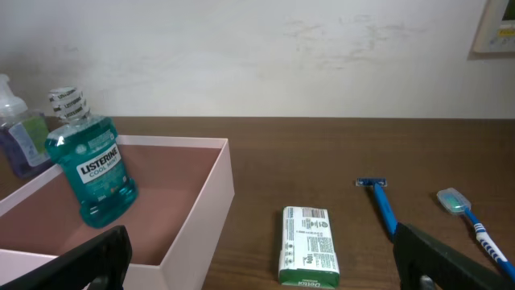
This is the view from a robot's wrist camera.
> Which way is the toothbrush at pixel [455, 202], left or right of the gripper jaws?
right
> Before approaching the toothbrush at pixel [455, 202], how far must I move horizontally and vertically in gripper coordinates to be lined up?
right 25.2 centimetres, down 13.3 centimetres
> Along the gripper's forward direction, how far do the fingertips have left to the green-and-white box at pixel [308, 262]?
10.7 centimetres
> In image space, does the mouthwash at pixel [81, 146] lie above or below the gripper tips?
above
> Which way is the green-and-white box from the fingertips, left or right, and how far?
right 5.0 centimetres
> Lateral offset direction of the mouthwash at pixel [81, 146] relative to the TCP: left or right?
left
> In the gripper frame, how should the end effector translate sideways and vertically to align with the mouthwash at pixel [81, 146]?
left 19.2 centimetres, down 4.9 centimetres
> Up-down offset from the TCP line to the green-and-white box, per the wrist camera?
down 13.4 centimetres
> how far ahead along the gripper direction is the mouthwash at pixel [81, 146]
18.5 centimetres
